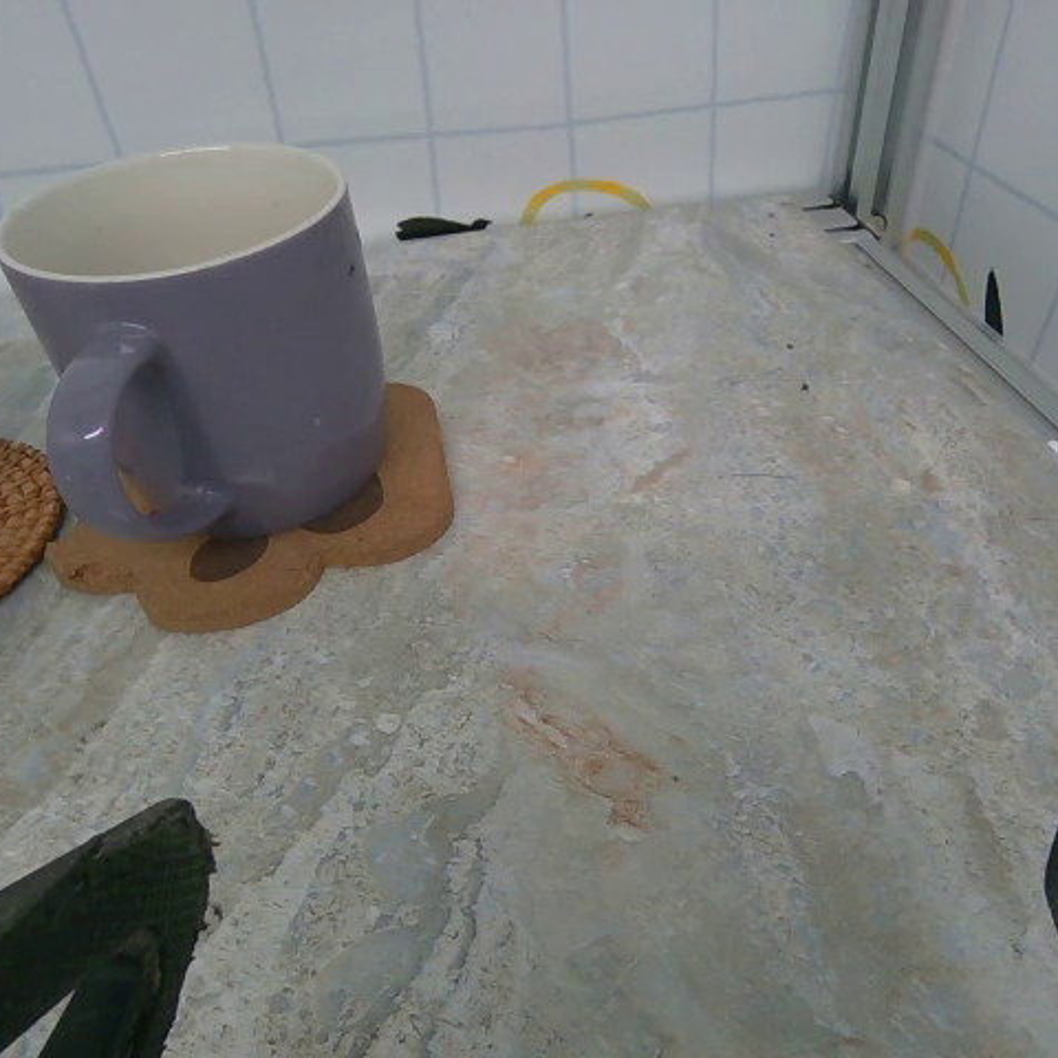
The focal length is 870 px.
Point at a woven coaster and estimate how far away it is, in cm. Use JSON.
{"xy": [1, 508], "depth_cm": 26.8}
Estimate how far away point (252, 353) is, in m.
0.211
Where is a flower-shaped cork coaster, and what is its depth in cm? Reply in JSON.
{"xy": [197, 585], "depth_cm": 24.2}
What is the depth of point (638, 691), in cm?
22.1
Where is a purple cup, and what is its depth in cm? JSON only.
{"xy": [192, 292], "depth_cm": 19.5}
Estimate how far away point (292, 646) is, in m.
0.233
